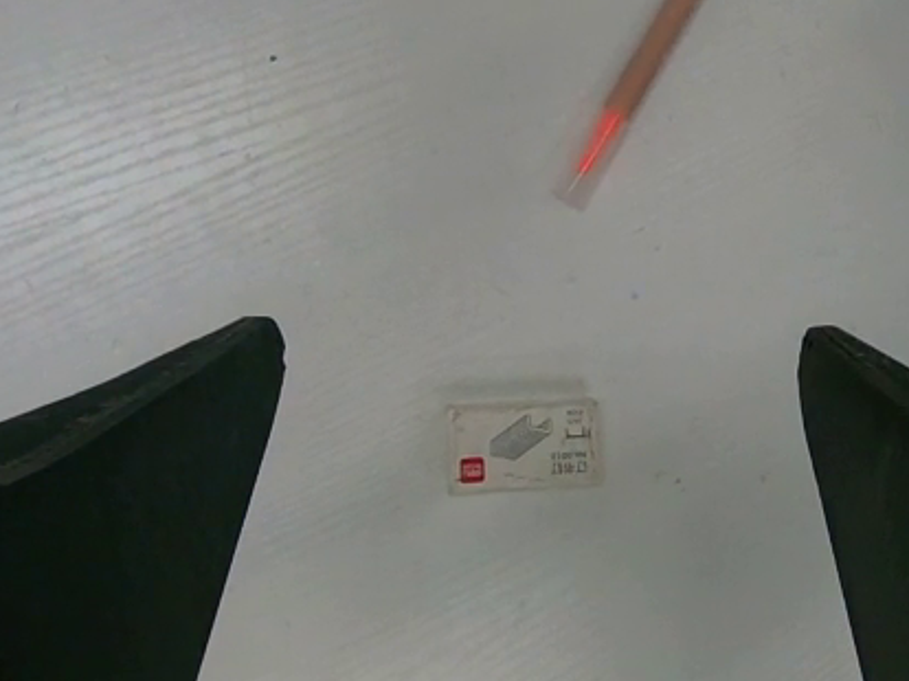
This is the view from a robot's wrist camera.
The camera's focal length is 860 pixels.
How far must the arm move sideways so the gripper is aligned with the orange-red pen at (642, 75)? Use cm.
3.4 cm right.

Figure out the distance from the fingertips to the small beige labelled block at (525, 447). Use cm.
16.4 cm.

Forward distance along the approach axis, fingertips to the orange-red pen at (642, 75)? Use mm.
179 mm.

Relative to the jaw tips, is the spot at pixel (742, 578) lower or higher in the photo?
Lower.

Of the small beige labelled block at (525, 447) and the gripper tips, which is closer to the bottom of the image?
The small beige labelled block at (525, 447).

